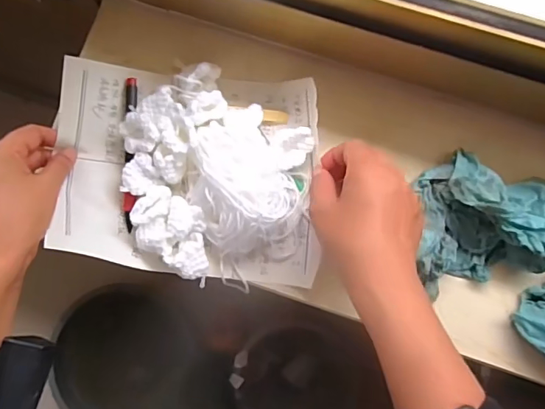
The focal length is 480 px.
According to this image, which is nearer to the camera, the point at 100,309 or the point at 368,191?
the point at 368,191

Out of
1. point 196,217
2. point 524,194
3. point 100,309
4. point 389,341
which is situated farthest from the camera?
point 100,309

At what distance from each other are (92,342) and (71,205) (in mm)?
923

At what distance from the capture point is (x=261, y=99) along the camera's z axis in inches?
17.69

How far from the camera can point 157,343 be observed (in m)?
1.240

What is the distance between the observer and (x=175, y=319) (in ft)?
4.086

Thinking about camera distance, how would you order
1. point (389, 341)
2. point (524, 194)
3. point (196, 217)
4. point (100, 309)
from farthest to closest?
point (100, 309)
point (524, 194)
point (196, 217)
point (389, 341)

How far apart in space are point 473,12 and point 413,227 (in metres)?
0.159

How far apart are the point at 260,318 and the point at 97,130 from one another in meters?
0.955

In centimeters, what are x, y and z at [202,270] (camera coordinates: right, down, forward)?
(-6.4, 5.8, 42.2)

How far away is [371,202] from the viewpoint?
1.158 ft

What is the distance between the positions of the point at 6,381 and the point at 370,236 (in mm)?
266

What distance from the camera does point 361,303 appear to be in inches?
13.34

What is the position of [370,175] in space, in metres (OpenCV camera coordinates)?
(0.069, -0.022, 0.363)

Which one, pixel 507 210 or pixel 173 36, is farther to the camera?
pixel 173 36

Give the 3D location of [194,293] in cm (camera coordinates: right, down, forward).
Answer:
(-21.1, 23.0, 124.2)

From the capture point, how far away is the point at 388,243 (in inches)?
13.68

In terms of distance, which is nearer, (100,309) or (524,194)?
(524,194)

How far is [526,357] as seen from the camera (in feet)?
1.525

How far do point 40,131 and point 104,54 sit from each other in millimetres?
124

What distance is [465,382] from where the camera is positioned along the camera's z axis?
323 millimetres

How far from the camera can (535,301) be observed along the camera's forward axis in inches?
17.81

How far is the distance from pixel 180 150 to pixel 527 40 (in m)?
0.271
